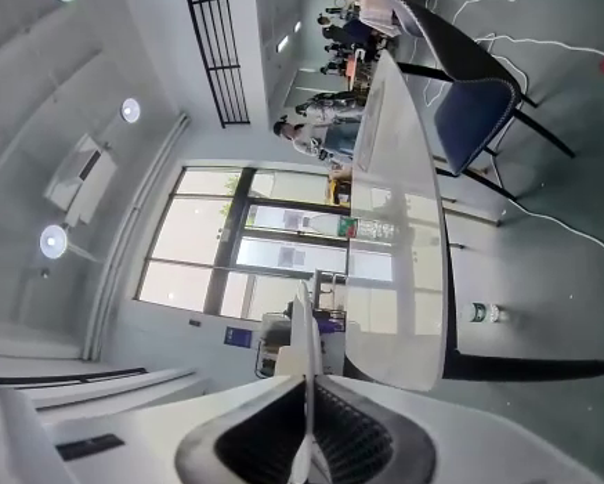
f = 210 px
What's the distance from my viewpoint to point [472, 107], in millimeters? 575mm.
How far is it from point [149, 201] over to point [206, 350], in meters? 3.654m.
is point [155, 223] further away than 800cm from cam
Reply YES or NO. NO.
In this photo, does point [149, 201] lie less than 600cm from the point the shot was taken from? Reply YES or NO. YES.
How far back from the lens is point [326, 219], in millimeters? 652mm.
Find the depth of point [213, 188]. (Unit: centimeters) 502.0cm.
